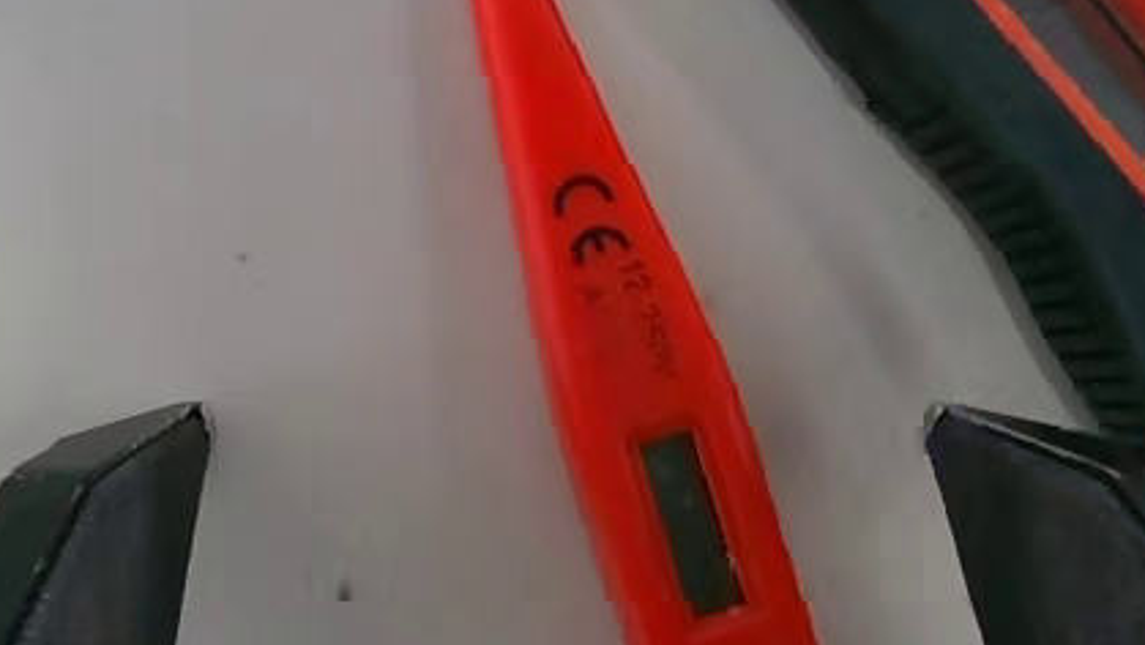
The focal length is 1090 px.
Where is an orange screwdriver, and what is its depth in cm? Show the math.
Location: (668, 465)
Opposite edges: (548, 386), (712, 335)
Size in pixels = √((712 - 548)² + (386 - 335)²) = 172 px
Real size ≈ 1.5 cm
Distance from the camera = focal length × real size / size in pixels = 1090 × 1.5 / 172 = 9.5 cm
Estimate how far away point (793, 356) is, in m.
0.107
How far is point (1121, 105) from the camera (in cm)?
10.2
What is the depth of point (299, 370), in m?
0.104
